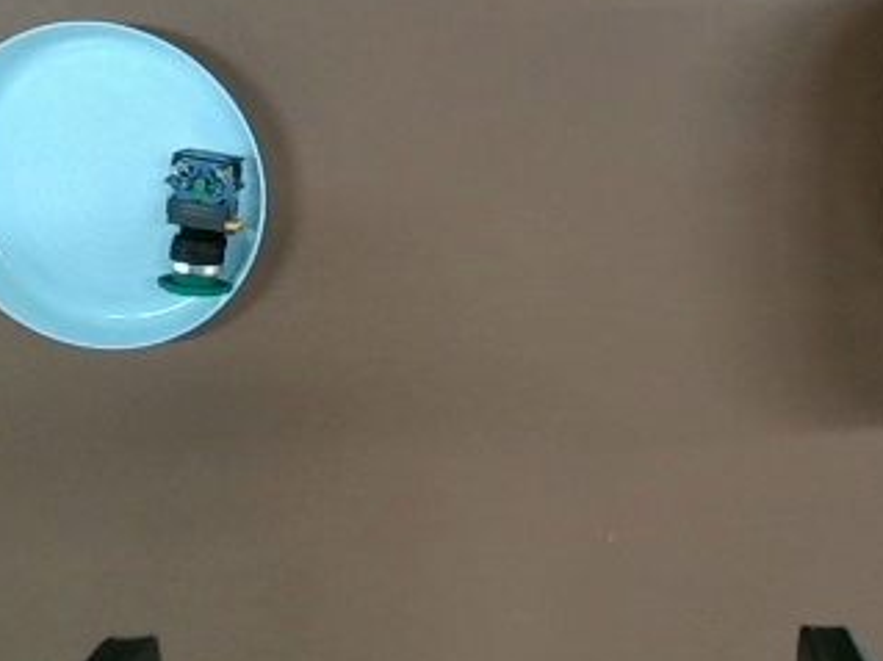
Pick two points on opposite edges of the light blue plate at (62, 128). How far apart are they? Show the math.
Physical size: about 18.4 cm
Edge pixels: (98, 23), (98, 347)
Size in pixels = 347 - 23 = 324 px
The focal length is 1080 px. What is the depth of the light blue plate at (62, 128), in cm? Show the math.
Distance = focal length * physical size / size in pixels = 1080 * 18.4 / 324 = 61.3 cm
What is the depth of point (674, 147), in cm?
61.0
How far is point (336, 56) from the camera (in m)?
0.598
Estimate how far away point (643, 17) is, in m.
0.594
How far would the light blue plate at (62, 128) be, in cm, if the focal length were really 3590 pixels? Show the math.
Distance = focal length * physical size / size in pixels = 3590 * 18.4 / 324 = 203.9 cm
